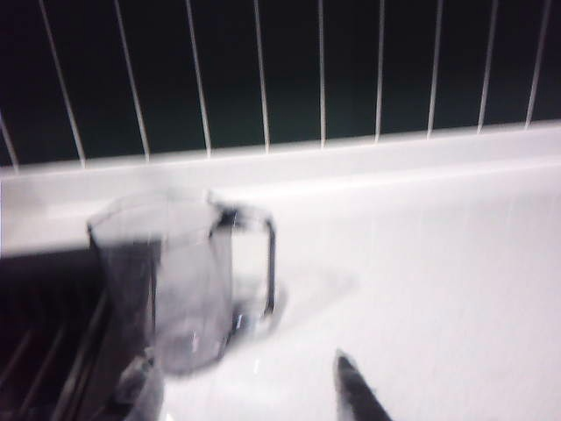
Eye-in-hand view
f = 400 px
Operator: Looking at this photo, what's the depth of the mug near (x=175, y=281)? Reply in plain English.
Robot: Around 9.1 inches.
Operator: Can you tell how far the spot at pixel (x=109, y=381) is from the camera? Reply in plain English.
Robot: That's 9.8 inches.
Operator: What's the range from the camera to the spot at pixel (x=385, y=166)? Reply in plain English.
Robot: It's 22.3 inches away.
